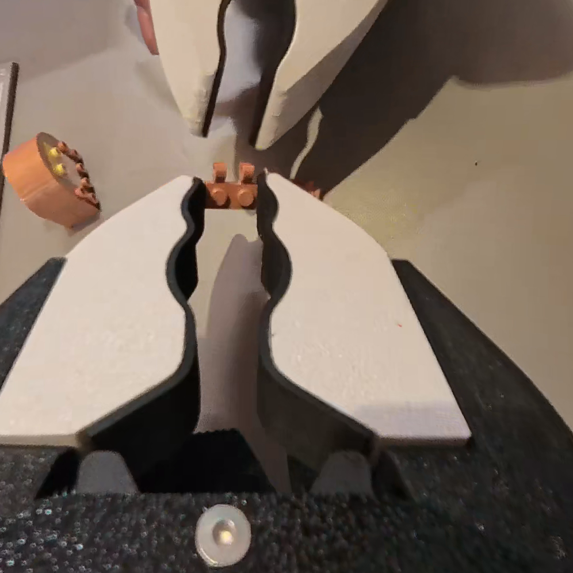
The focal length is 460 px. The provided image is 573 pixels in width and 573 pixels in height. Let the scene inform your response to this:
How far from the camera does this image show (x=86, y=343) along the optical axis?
0.243ft

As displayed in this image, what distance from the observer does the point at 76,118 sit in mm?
192

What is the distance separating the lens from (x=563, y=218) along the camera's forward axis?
0.157 metres

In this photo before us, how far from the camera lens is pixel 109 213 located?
0.183 meters

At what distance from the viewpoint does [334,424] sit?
6.9 cm

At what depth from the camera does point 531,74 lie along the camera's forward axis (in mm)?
164

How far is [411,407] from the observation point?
0.236 feet

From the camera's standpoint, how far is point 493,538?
0.198 feet

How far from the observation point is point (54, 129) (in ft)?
0.632

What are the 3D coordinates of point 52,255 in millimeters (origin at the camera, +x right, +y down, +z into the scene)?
(-100, -14, 185)
